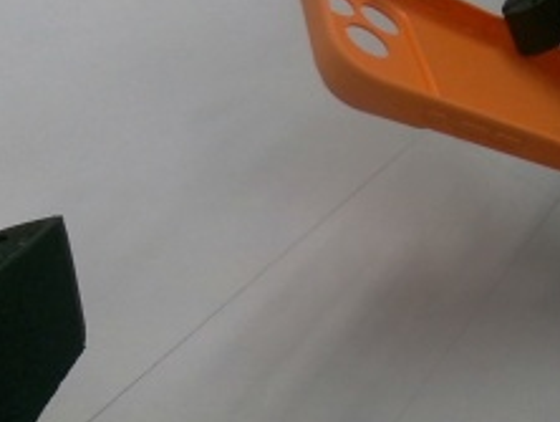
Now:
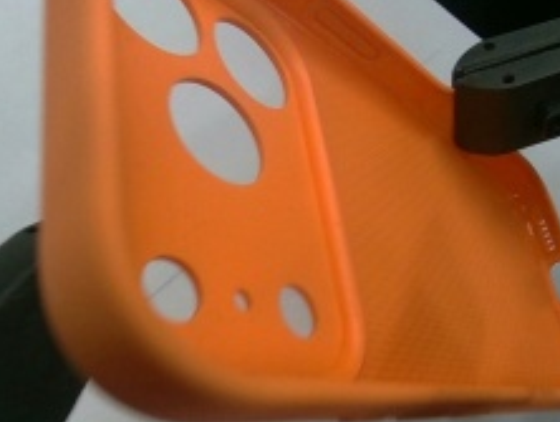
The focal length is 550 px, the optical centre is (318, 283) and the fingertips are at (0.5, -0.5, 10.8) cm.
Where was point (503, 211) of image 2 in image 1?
out of view
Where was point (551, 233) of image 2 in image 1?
out of view
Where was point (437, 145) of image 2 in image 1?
[501, 50]
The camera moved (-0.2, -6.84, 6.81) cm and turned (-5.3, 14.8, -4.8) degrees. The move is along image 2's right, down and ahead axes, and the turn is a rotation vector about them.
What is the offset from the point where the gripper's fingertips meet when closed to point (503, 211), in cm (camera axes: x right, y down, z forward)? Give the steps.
In image 1: out of view, so can't triangulate
Depth ≈ 15.7 cm
Right of the camera = (x - centre x) * depth / focal length = (503 - 318) * 15.7 / 550 = 5.3 cm
Down from the camera = (y - centre y) * depth / focal length = (211 - 283) * 15.7 / 550 = -2.1 cm
Offset = (right, down, depth) - fingertips = (5.3, -2.1, 15.7) - (0.5, -0.5, 10.8) = (4.8, -1.6, 4.9) cm
Would closing now pinch that exact spot? no
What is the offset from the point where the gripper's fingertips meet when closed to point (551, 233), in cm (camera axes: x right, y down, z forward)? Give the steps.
In image 1: out of view, so can't triangulate
Depth ≈ 16.6 cm
Right of the camera = (x - centre x) * depth / focal length = (551 - 318) * 16.6 / 550 = 7.0 cm
Down from the camera = (y - centre y) * depth / focal length = (233 - 283) * 16.6 / 550 = -1.5 cm
Offset = (right, down, depth) - fingertips = (7.0, -1.5, 16.6) - (0.5, -0.5, 10.8) = (6.5, -1.0, 5.8) cm
Would closing now pinch that exact spot? no
